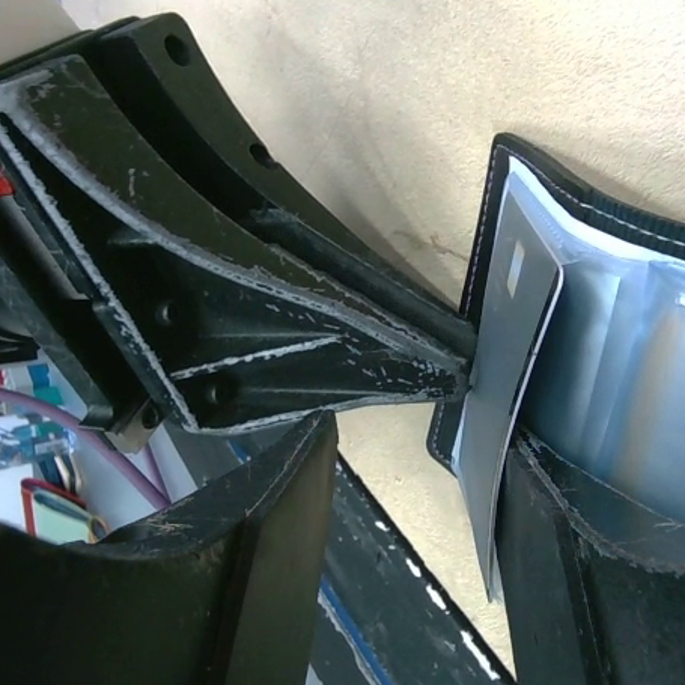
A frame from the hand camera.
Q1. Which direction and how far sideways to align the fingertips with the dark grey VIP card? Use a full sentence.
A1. For the fingers to line up with the dark grey VIP card, the hand should shift 2.6 centimeters to the right.

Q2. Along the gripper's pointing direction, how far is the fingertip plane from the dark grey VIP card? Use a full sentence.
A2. Along where the gripper points, the separation between its tips and the dark grey VIP card is 1.3 centimeters.

